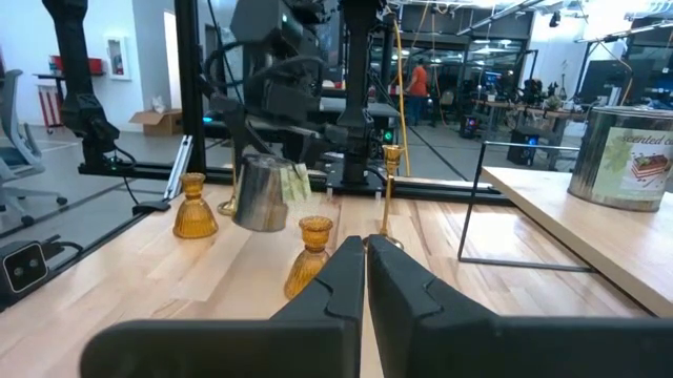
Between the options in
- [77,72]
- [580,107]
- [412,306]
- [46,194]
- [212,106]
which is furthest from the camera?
[580,107]

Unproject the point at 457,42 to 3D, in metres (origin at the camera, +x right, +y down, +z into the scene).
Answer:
(1.883, -2.258, 5.140)

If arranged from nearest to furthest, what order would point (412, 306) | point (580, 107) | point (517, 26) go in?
point (412, 306) < point (580, 107) < point (517, 26)

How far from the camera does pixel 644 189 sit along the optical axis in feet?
1.014

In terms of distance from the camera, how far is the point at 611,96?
3.881 meters

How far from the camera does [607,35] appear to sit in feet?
14.134

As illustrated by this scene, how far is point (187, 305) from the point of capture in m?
0.377

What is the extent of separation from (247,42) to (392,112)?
925 mm

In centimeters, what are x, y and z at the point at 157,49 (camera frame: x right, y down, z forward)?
(-268.7, -215.4, 514.8)

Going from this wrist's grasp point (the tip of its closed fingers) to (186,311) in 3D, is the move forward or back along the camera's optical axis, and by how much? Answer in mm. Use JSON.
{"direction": "forward", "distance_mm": 258}

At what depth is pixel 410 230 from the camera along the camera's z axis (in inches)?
23.81

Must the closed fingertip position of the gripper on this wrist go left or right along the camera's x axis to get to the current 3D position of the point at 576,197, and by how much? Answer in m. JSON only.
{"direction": "right", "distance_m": 0.244}

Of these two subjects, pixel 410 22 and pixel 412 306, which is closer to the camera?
pixel 412 306

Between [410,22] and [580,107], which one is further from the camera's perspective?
[410,22]

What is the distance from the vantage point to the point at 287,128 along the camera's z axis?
0.453 m

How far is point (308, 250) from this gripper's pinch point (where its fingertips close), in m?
0.291

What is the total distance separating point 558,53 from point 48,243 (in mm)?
5851

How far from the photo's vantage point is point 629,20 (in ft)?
13.670

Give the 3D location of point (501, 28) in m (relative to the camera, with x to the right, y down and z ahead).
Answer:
(2.456, -2.385, 4.961)

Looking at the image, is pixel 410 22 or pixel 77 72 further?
pixel 410 22

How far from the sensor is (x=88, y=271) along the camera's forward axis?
1.397 ft

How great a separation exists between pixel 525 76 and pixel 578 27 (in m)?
0.820

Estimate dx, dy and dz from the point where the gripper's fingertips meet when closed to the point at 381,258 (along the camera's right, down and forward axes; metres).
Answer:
(0.001, -0.001, -0.023)

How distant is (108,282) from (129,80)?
551.7 centimetres

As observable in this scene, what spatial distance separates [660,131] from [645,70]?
16.263 ft

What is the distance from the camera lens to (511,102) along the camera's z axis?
510.2 centimetres

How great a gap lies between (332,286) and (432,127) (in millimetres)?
5877
